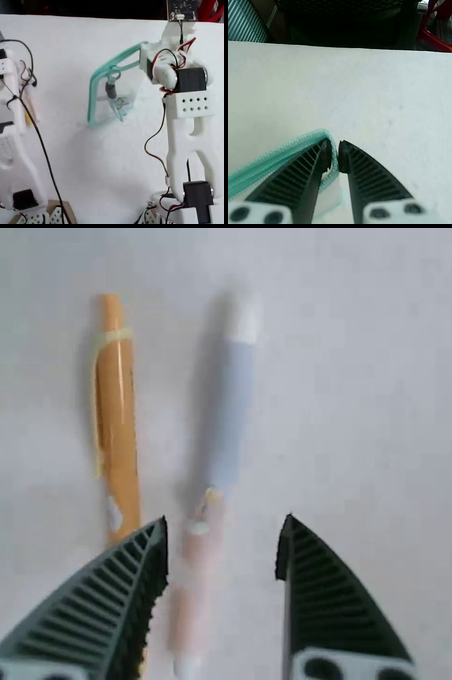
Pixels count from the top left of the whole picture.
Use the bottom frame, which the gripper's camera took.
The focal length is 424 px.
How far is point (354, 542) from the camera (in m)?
0.170
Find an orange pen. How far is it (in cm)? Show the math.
Position in the image: (117, 416)
Opposite edges: (92, 420), (135, 418)
Apparent size = √((135 - 92)² + (420 - 418)²) = 43 px
Actual size ≈ 1.6 cm
Distance = focal length × actual size / apparent size = 424 × 1.6 / 43 = 15.8 cm
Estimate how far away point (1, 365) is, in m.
0.145
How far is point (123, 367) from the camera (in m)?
0.144
